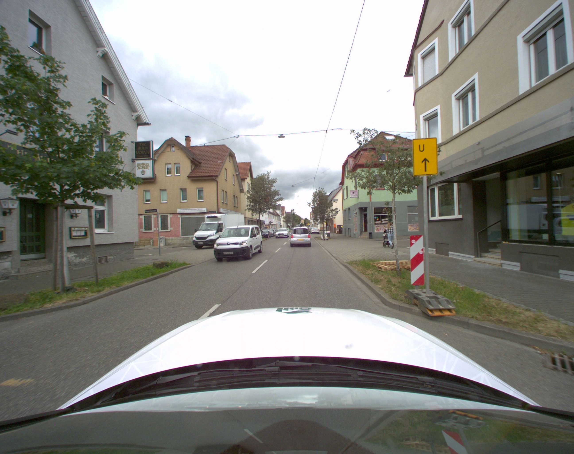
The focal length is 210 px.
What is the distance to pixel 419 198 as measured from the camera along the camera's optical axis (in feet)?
37.2

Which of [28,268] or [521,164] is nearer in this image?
[521,164]

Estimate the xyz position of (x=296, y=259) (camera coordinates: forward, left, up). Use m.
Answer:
(10.22, -0.25, -1.59)

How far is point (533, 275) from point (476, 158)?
3.32m

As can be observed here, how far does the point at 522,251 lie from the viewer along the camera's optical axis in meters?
6.09

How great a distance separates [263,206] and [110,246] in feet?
59.9

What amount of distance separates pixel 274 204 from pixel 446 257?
21.6m

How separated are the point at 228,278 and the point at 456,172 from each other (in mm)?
7951

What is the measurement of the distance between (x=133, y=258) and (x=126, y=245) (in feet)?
2.96

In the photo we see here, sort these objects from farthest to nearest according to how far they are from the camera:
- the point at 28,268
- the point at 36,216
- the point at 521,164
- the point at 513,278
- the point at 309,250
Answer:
the point at 309,250 → the point at 36,216 → the point at 28,268 → the point at 521,164 → the point at 513,278

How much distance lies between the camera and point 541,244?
18.4 feet

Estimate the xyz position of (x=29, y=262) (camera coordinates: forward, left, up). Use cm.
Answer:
(774, 942, -131)

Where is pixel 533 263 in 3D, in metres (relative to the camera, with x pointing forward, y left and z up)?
(5.86, -6.61, -1.02)

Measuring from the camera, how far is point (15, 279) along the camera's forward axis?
703 cm

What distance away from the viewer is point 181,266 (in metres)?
9.00

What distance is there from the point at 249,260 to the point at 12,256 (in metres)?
7.93

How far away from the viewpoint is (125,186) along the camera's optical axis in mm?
6330

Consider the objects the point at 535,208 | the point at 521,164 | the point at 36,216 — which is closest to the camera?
the point at 521,164

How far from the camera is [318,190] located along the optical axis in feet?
94.4

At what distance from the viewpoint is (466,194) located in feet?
26.6

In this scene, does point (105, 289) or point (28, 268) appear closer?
point (105, 289)

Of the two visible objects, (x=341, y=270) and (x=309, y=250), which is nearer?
(x=341, y=270)

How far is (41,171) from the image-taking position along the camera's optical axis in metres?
4.89
